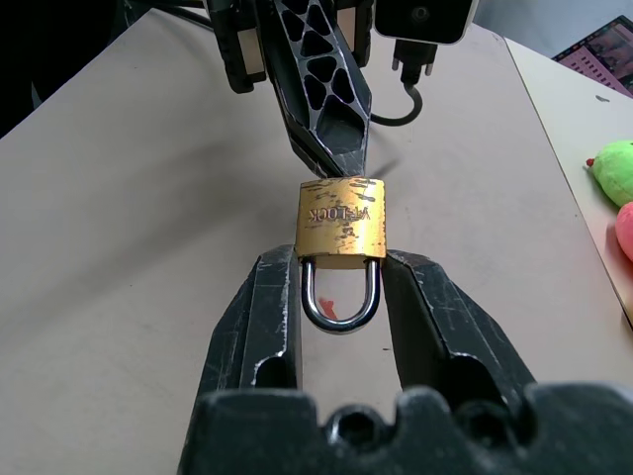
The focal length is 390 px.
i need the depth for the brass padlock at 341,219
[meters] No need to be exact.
0.11
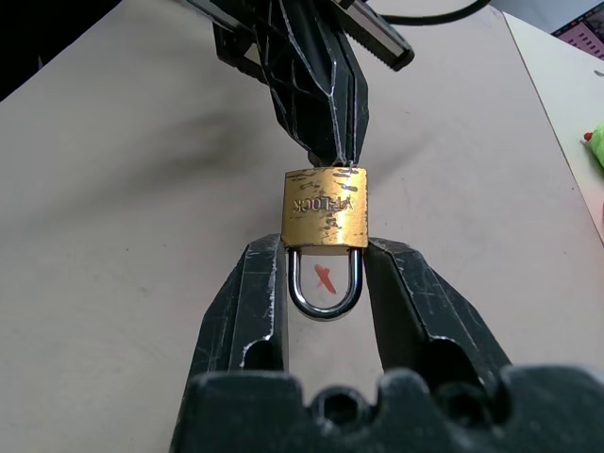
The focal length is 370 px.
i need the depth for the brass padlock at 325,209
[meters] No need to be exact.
0.10
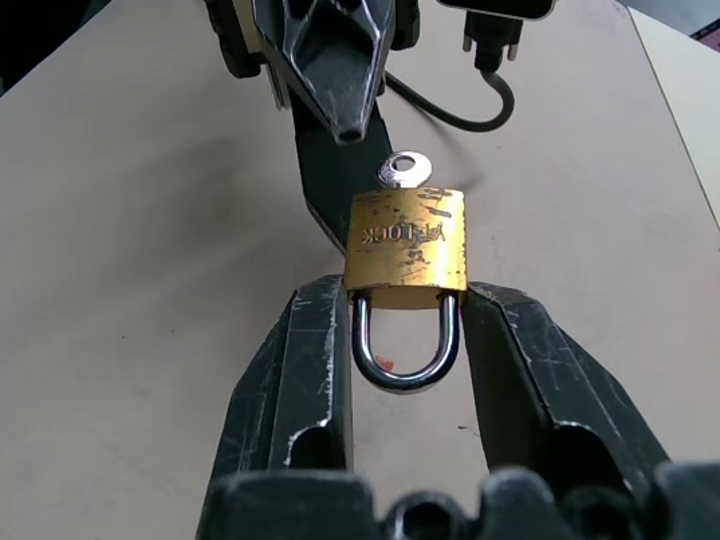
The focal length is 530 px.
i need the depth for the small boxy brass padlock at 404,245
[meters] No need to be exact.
0.10
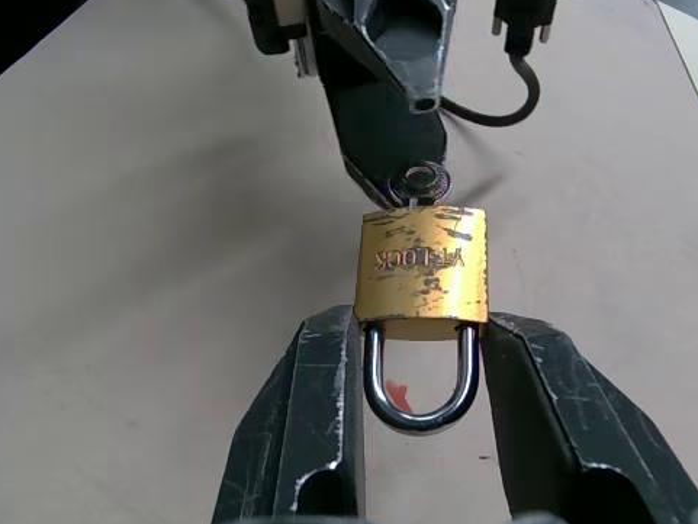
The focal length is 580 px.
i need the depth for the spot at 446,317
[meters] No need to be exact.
0.10
